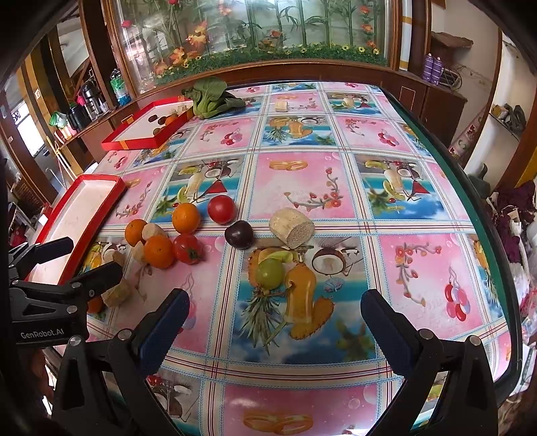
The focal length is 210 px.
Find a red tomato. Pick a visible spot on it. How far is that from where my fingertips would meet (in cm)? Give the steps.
Where the fingertips would meet: pixel (275, 287), depth: about 12.9 cm
Red tomato: pixel (187, 247), depth: about 18.9 cm
Forward = object depth - fingertip depth = 18.9 - 12.9 = 6.0 cm
Right of the fingertips: about -8.6 cm
Down from the fingertips: about -2.0 cm
Straight-line distance = sqrt(forward^2 + right^2 + down^2) = sqrt(6.0^2 + (-8.6)^2 + (-2.0)^2) = 10.7 cm
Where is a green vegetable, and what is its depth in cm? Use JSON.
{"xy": [209, 96], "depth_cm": 38.0}
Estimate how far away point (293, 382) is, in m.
0.131
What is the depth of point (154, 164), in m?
0.334
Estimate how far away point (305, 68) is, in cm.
96.1
